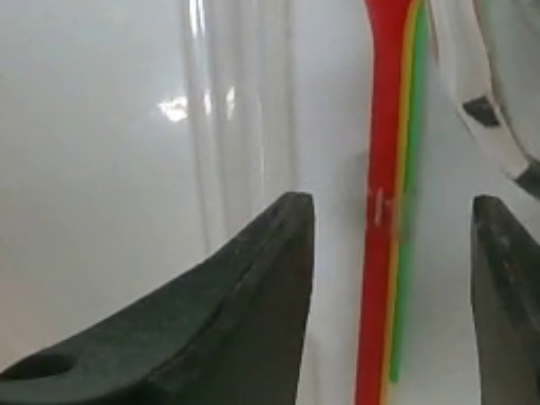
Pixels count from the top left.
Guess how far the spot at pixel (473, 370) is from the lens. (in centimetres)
Looks like 19.0 cm.
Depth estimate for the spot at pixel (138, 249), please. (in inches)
7.4 in, roughly.
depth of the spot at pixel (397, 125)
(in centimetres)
Maybe 16.3 cm.
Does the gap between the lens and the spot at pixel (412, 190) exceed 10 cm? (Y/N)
Y.
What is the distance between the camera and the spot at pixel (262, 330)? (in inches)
4.0 in.
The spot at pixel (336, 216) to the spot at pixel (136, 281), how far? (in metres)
roughly 0.047 m
